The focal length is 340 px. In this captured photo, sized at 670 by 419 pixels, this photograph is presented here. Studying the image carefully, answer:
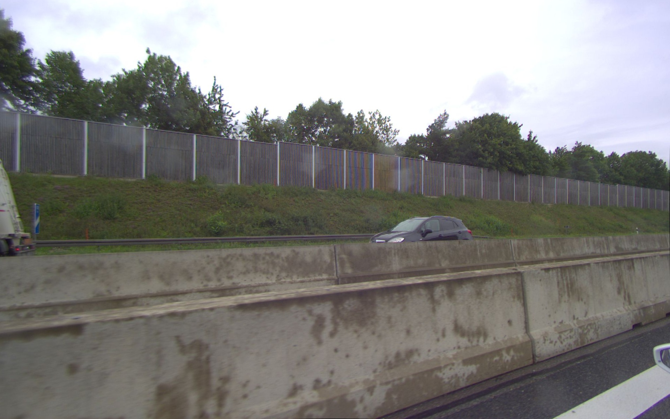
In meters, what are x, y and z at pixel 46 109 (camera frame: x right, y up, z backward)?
(-24.18, 8.21, -28.54)

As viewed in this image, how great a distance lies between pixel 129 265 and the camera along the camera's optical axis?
5292mm

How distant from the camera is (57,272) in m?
4.85

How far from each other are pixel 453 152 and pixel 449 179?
4.94m

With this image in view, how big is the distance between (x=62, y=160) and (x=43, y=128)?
2.52 m

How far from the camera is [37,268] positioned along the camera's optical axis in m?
4.73

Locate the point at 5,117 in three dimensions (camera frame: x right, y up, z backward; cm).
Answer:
(-2405, 659, -2484)

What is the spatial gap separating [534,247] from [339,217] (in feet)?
72.8

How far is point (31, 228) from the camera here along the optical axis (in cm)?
1227

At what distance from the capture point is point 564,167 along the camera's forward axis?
218ft

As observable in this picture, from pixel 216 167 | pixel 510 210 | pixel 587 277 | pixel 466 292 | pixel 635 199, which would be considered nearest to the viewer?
pixel 466 292

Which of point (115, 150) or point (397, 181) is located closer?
point (115, 150)

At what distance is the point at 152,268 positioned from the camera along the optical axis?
5.41 m

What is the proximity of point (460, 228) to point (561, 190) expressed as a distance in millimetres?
62822

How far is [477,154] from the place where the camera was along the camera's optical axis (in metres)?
52.0

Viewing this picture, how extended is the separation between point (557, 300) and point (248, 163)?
1274 inches

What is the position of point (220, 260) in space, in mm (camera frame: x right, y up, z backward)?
(-2036, -805, -5966)

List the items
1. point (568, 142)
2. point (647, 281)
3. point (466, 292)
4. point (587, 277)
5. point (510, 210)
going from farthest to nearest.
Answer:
point (568, 142) > point (510, 210) > point (647, 281) > point (587, 277) > point (466, 292)

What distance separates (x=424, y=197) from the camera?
42.9 meters

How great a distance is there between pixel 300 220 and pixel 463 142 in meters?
33.0

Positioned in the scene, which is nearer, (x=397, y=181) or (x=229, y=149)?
(x=229, y=149)

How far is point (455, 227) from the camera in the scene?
40.8 feet

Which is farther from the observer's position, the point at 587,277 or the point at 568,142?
the point at 568,142
